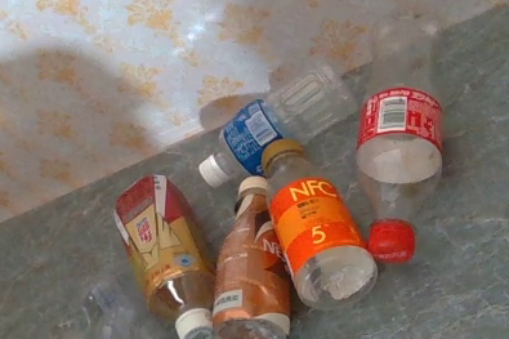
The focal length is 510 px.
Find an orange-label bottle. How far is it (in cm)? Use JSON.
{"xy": [313, 222], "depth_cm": 35.9}
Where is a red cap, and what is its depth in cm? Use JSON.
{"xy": [391, 245], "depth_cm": 33.3}
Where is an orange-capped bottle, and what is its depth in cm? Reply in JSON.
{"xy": [334, 271], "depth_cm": 34.4}
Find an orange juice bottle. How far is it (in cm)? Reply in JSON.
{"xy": [254, 286], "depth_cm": 35.8}
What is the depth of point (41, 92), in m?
0.605
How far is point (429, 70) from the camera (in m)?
0.424
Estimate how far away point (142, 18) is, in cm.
51.3
